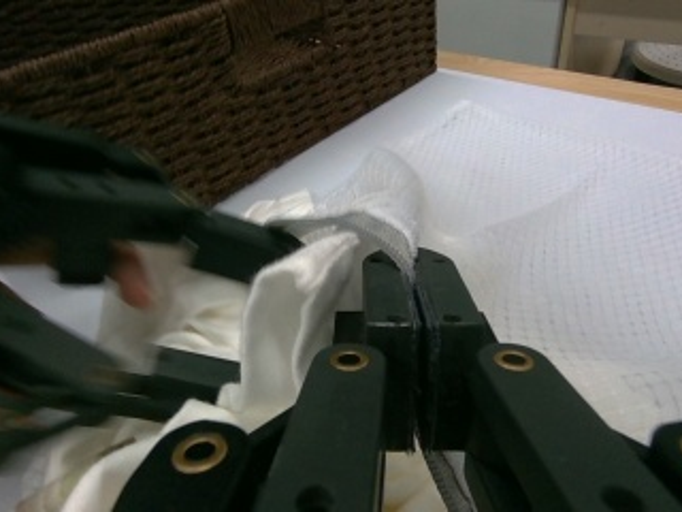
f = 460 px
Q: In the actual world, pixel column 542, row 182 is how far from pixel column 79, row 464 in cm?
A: I get 28.7 cm.
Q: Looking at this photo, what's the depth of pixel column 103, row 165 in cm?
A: Depth: 16.3 cm.
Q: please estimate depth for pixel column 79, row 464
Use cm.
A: Somewhere near 18.3 cm.
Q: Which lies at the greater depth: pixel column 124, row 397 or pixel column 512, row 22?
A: That's pixel column 512, row 22.
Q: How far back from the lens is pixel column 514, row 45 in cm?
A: 136.6 cm from the camera.
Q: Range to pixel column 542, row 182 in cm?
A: That's 29.4 cm.
